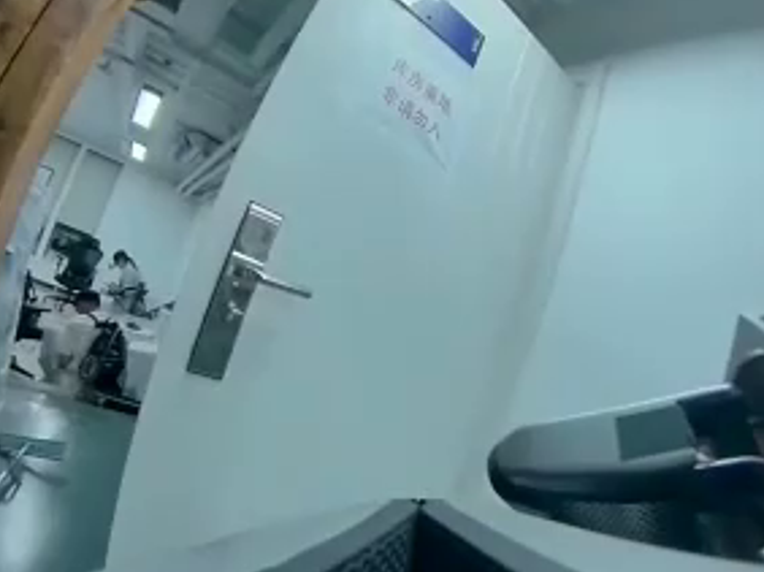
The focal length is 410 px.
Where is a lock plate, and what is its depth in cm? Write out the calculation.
Pixel: (245, 296)
Opposite edges: (205, 375), (269, 208)
Span in pixels = √((269 − 205)² + (375 − 208)²) = 179 px
True span ≈ 34.7 cm
Distance from the camera = focal length × true span / span in pixels = 410 × 34.7 / 179 = 79.5 cm
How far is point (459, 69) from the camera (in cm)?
100.3
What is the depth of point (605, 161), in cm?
119.8
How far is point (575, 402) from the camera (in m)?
1.047
